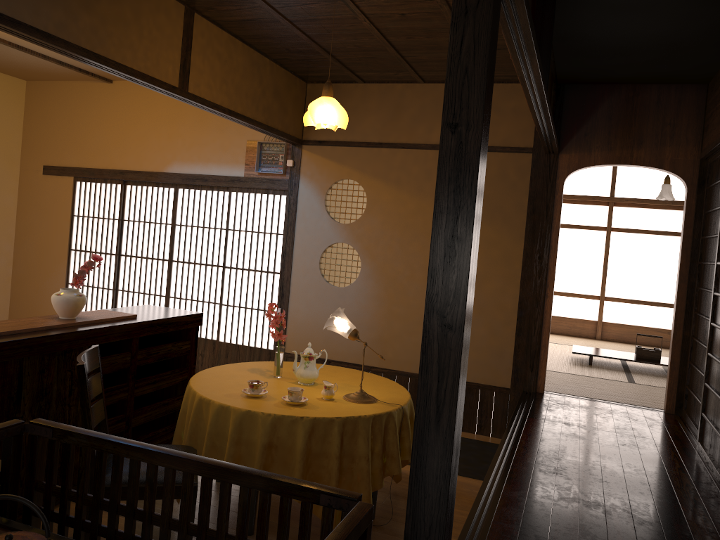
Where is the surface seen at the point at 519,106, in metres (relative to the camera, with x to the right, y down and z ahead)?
(1.35, -1.24, 5.30)

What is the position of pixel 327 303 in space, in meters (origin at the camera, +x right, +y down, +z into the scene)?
(-0.31, 0.49, 5.88)

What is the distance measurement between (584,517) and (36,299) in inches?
251

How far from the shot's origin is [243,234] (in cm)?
818

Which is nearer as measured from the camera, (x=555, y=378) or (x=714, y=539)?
(x=714, y=539)

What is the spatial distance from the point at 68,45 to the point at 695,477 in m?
4.12

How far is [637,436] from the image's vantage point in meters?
4.19

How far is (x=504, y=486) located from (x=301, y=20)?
318 cm

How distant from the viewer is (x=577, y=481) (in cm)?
324

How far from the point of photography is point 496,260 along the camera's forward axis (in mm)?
5352

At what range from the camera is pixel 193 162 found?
20.9ft

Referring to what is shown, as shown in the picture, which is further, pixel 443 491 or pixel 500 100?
pixel 500 100

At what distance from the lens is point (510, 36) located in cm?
245

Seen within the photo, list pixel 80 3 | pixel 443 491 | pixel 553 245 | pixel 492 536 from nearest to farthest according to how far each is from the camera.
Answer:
1. pixel 443 491
2. pixel 492 536
3. pixel 80 3
4. pixel 553 245

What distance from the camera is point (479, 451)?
16.2 ft

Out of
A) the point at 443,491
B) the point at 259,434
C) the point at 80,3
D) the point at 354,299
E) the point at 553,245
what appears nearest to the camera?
the point at 443,491

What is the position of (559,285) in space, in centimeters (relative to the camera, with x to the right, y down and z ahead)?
(420, 71, 1313)

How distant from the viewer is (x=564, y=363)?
6808 millimetres

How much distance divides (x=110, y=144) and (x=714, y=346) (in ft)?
19.5

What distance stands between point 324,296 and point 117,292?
246cm

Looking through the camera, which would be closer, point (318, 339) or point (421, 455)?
point (421, 455)

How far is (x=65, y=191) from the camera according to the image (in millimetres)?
6947

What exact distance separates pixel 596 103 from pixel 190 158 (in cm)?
391
